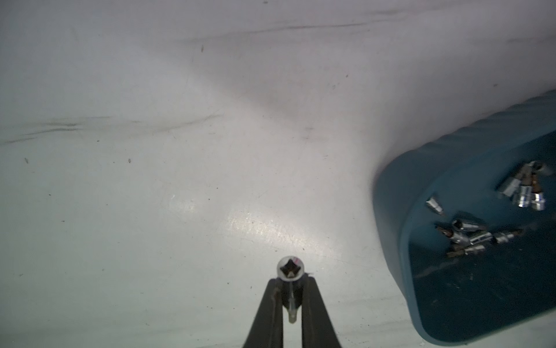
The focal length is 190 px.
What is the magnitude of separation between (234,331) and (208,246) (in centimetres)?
11.6

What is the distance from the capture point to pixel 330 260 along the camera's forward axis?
8.04 inches

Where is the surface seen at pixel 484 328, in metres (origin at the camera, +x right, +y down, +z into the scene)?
(0.168, 0.120, 0.161)

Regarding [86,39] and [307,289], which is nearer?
[307,289]

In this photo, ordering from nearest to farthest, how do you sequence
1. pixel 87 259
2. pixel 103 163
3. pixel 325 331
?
1. pixel 325 331
2. pixel 103 163
3. pixel 87 259

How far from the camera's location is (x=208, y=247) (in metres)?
0.186

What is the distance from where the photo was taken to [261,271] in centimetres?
20.1

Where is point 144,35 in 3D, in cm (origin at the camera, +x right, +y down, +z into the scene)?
(-9.0, -8.5, 12.7)

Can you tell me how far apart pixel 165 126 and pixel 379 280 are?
0.845 ft

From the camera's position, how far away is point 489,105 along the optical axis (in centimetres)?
16.5

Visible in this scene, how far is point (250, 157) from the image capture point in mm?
161

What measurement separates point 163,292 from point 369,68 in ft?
0.883

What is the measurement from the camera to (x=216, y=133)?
0.499 ft

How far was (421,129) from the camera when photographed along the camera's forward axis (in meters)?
0.166

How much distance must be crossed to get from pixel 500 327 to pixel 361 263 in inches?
4.38

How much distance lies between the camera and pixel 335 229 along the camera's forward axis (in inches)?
7.55

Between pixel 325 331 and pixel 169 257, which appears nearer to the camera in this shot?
pixel 325 331

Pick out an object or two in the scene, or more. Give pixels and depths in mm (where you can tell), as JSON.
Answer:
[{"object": "desktop", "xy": [151, 180], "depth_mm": 159}, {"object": "storage box", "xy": [387, 210]}]
